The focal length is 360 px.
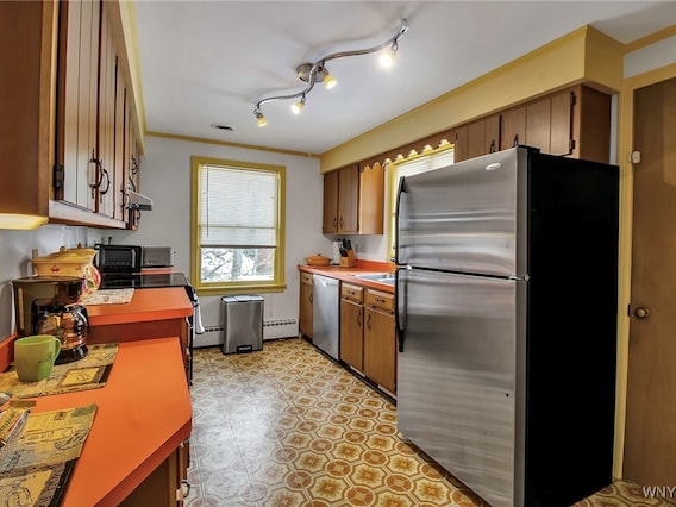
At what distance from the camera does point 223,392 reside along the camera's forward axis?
3043 mm

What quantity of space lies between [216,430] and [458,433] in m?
1.60

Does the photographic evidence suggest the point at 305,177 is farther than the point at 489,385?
Yes

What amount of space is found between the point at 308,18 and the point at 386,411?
8.77 feet

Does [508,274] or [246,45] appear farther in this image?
[246,45]

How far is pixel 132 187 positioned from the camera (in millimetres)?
2634

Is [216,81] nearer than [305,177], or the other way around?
[216,81]

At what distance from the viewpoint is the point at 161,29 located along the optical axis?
1.91 metres

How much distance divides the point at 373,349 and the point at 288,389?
0.82 meters

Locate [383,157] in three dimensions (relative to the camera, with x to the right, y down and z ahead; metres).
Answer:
(0.45, -0.95, 3.56)

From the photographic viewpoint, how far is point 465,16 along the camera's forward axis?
5.75 feet

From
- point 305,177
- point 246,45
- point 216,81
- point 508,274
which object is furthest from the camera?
point 305,177

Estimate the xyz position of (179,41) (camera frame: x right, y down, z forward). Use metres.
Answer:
(-0.91, -1.21, 2.03)

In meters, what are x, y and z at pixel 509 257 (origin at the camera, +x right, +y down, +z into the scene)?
(0.79, 0.02, 1.66)

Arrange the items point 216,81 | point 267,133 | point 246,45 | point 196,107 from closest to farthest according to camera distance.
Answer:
1. point 246,45
2. point 216,81
3. point 196,107
4. point 267,133

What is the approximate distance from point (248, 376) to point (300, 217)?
7.03 feet

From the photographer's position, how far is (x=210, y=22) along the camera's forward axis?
1853 millimetres

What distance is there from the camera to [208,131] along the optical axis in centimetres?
381

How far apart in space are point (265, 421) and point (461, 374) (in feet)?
4.82

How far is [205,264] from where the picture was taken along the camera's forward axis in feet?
13.9

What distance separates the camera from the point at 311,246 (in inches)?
189

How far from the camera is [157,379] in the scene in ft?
3.90

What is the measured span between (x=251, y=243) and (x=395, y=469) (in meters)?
3.08
